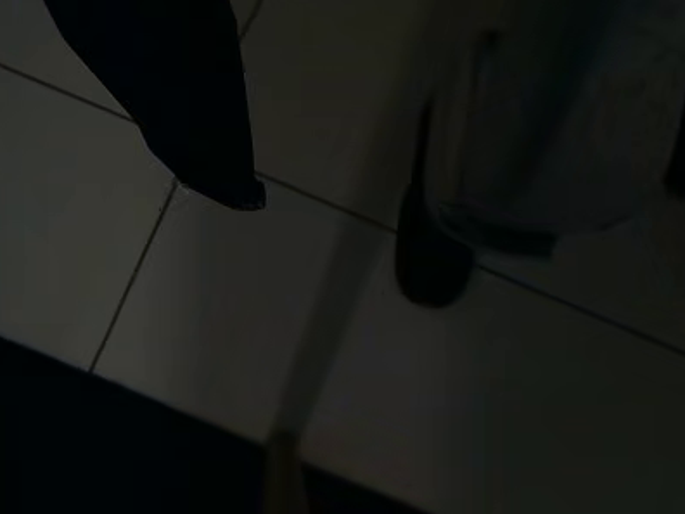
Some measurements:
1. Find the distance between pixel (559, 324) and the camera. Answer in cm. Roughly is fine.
about 65 cm
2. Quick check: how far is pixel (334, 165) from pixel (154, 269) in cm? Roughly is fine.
about 20 cm
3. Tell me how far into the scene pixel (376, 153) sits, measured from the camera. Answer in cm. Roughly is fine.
about 67 cm
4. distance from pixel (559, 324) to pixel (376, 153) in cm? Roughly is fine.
about 25 cm
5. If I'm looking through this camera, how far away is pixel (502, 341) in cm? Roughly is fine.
about 66 cm
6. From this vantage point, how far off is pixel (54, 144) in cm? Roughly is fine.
about 70 cm
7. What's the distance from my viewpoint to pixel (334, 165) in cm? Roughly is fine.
about 67 cm
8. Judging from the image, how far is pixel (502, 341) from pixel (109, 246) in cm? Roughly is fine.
about 39 cm
